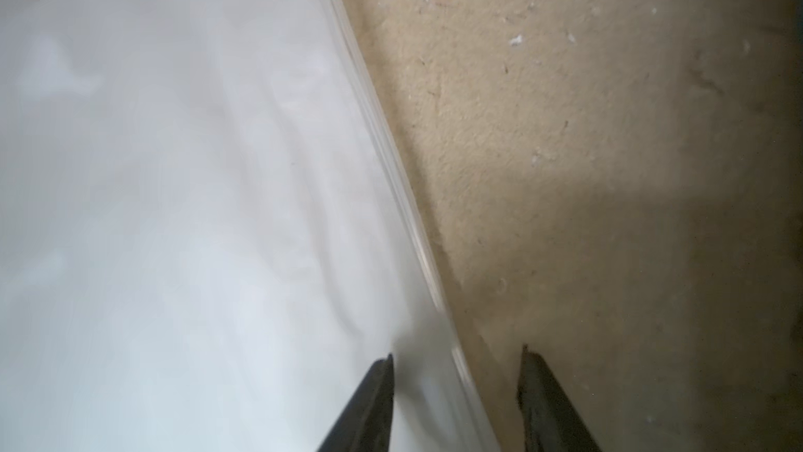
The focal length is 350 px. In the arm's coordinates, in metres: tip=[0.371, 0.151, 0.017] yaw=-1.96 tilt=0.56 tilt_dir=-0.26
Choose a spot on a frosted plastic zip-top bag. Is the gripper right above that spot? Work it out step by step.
Frosted plastic zip-top bag: at (194, 260)
Spot straight below the gripper: (457, 371)
Offset right in the image ~ -0.077 m
Offset up in the image ~ 0.029 m
Image right, in the arm's axes = (cos(yaw), sin(yaw)) = (cos(-1.96), sin(-1.96)) = (-0.379, -0.925)
Image up, in the arm's axes = (-sin(yaw), cos(yaw)) = (0.925, -0.379)
Move = offset right * image right + offset up * image up = -0.077 * (-0.379, -0.925) + 0.029 * (0.925, -0.379) = (0.056, 0.060) m
Target = tip + move = (0.371, 0.151) + (0.056, 0.060) = (0.427, 0.211) m
Length of the move = sqrt(0.056**2 + 0.060**2) = 0.082 m
Lined up (within 0.02 m)? 0.082 >= 0.02, so no
